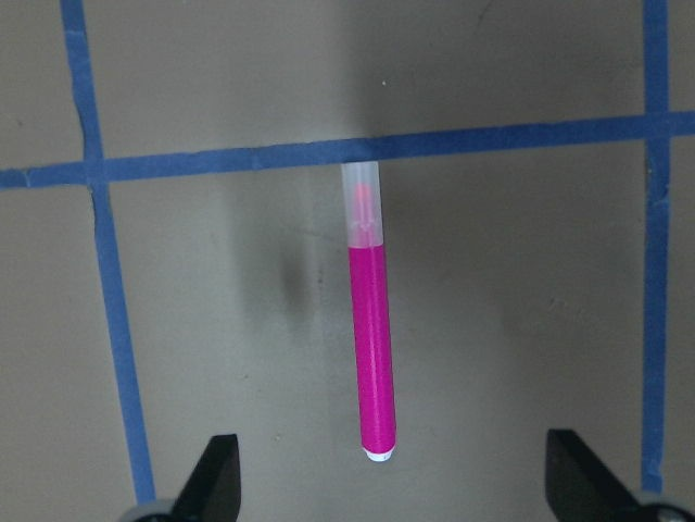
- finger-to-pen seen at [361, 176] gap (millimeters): 108
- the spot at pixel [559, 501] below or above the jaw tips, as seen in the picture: below
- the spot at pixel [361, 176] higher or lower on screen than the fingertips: higher
